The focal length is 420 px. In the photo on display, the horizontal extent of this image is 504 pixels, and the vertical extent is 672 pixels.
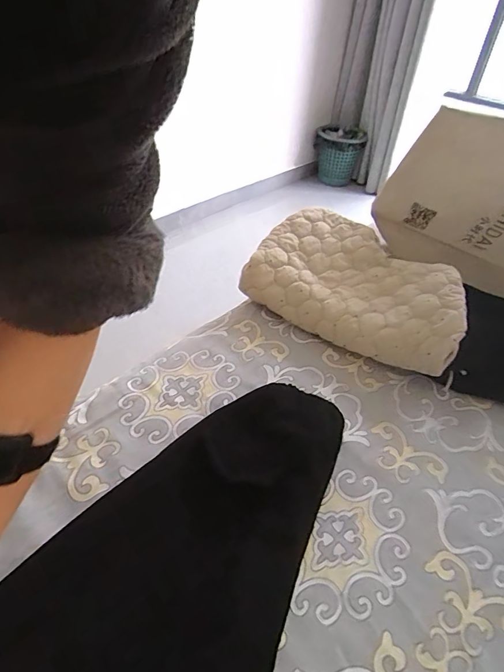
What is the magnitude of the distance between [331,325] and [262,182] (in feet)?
6.212

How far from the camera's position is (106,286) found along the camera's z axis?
0.775 ft

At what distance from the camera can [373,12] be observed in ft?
6.447

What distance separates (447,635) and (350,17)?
2450 millimetres

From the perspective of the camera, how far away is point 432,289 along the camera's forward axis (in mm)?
663

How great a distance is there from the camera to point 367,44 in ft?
6.774

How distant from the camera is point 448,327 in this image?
2.031 ft

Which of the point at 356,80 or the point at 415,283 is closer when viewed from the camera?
the point at 415,283

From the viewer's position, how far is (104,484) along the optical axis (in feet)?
1.633

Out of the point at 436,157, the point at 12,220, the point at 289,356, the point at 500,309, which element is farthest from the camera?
the point at 436,157

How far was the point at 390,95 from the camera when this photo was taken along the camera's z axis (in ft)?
6.807

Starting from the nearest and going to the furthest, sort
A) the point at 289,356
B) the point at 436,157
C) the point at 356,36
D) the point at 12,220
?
the point at 12,220 < the point at 289,356 < the point at 436,157 < the point at 356,36

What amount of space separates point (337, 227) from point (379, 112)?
5.602 feet

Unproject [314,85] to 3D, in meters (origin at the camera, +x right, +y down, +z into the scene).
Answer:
(0.324, -1.302, 2.182)

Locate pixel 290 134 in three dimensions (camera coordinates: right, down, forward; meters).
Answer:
(0.210, -1.090, 2.275)

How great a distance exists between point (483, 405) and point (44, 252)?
0.654 metres

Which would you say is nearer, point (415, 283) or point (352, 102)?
point (415, 283)

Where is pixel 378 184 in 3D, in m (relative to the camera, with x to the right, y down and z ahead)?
(0.669, -0.804, 2.235)

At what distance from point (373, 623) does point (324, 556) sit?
0.074 meters

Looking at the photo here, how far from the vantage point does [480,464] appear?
573 mm

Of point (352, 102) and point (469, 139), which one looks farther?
point (352, 102)

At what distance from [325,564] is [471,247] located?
26.63 inches

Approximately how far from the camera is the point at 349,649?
39.8 centimetres
